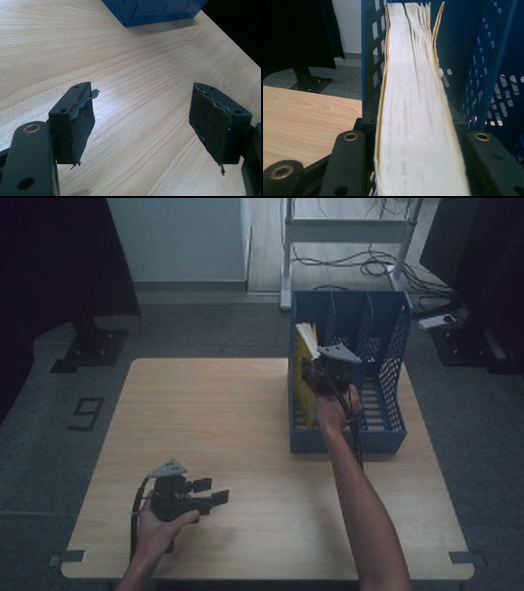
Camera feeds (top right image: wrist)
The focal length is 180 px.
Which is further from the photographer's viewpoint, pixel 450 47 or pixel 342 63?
pixel 342 63

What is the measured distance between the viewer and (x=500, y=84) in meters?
0.21

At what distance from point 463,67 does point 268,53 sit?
1.54 metres

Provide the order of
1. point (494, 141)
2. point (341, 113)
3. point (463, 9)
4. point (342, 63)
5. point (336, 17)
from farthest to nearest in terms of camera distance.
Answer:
1. point (342, 63)
2. point (336, 17)
3. point (341, 113)
4. point (463, 9)
5. point (494, 141)

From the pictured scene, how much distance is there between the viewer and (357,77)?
5.486 ft

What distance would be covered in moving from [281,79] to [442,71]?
6.131ft

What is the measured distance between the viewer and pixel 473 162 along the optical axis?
2.57 inches

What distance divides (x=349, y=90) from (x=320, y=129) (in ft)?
3.96

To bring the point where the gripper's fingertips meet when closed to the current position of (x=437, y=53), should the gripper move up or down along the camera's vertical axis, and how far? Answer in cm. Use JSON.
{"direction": "up", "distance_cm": 5.9}

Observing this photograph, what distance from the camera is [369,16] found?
0.396 ft

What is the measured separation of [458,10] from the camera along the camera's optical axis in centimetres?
18.1

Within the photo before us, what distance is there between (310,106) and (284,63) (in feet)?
4.33

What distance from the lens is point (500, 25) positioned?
0.10 meters

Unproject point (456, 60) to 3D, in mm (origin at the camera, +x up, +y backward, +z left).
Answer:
(45, -211, -74)

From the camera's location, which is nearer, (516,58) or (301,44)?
(516,58)

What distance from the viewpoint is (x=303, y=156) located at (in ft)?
0.97

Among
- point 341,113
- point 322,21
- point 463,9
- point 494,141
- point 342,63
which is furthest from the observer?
point 342,63

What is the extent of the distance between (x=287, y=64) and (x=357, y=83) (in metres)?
0.60

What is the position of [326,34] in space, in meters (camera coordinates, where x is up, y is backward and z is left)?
(0.456, -1.264, 0.485)

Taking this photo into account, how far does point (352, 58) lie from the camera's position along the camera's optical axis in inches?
75.34

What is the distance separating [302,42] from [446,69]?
1408mm

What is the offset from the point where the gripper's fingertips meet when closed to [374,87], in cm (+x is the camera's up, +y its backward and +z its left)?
(1.4, -2.7, 2.2)

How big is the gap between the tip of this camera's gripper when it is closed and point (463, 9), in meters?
0.13

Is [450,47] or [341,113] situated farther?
[341,113]

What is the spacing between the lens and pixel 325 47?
4.369 ft

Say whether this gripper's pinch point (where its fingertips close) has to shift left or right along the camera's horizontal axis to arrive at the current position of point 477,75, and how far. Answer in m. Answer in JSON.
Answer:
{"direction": "right", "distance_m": 0.066}

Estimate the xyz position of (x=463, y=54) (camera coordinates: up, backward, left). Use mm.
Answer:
(49, -205, -80)
